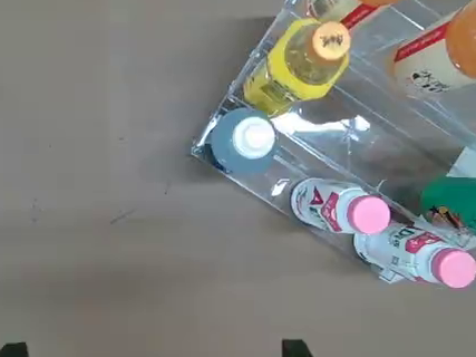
Operator: How wide is the cap at column 368, row 212, so I know how far to open the claw? Tell me briefly.
Robot: The cap at column 368, row 212: about 0.041 meters.
Operator: Estimate depth: the cap at column 368, row 212. Tell me briefly.
Robot: About 0.436 meters from the camera.
